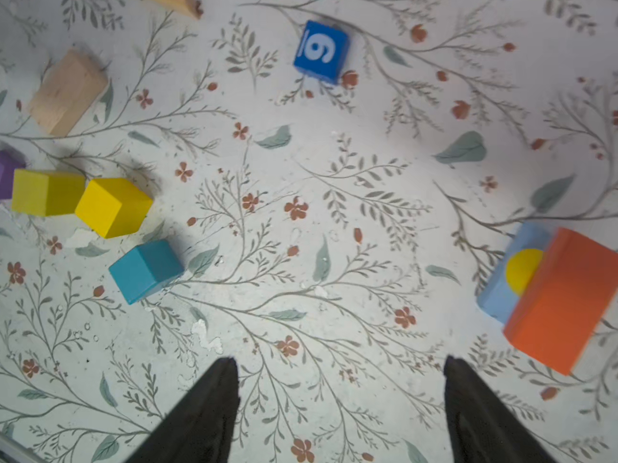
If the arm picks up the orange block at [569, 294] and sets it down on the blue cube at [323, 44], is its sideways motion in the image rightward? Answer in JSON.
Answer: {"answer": "no"}
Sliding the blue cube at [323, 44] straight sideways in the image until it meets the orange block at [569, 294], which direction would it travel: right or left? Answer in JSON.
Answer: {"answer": "right"}
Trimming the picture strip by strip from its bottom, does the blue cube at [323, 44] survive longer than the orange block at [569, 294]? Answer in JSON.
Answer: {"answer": "yes"}
